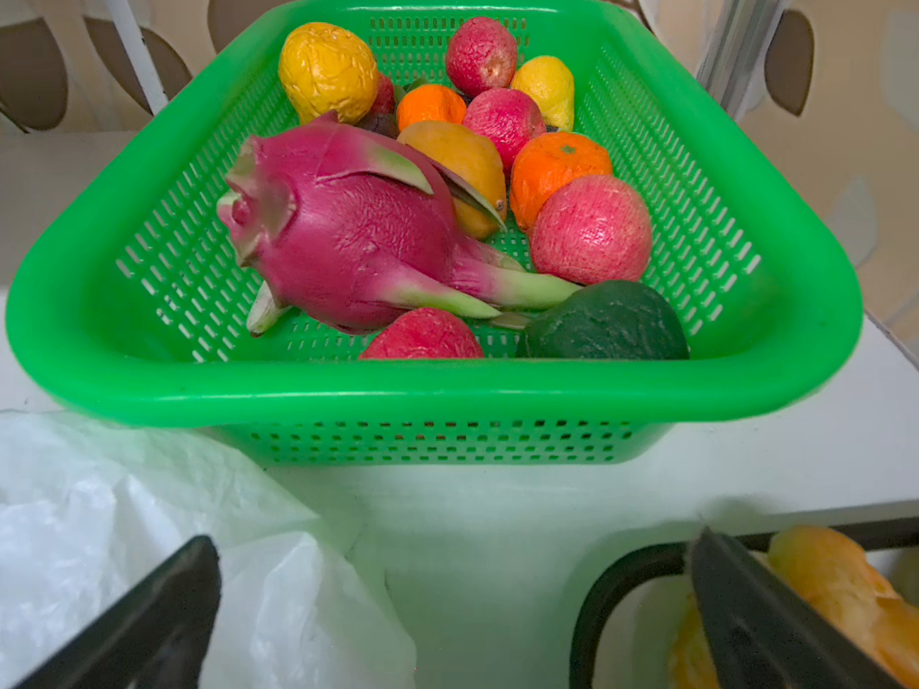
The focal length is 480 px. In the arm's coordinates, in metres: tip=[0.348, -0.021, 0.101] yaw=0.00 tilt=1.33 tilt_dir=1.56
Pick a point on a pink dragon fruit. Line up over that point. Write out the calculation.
Pink dragon fruit: at (356, 230)
Spot straight below the gripper: (448, 687)
Gap right in the picture: about -0.038 m
Gap up in the picture: about 0.121 m
Picture right, in the arm's axes = (cos(yaw), sin(yaw)) = (cos(0.00), sin(0.00)) = (1.000, 0.000)
Picture up, in the arm's axes = (-sin(yaw), cos(yaw)) = (0.000, 1.000)
Move = gap right * picture right + gap up * picture up = -0.038 * (1.000, 0.000) + 0.121 * (0.000, 1.000) = (-0.038, 0.121) m
Goal = tip + move = (0.348, -0.021) + (-0.038, 0.121) = (0.310, 0.100) m
Length of the move = sqrt((-0.038)^2 + 0.121^2) = 0.127 m
Lined up before moving (within 0.02 m)? 0.127 >= 0.02, so no
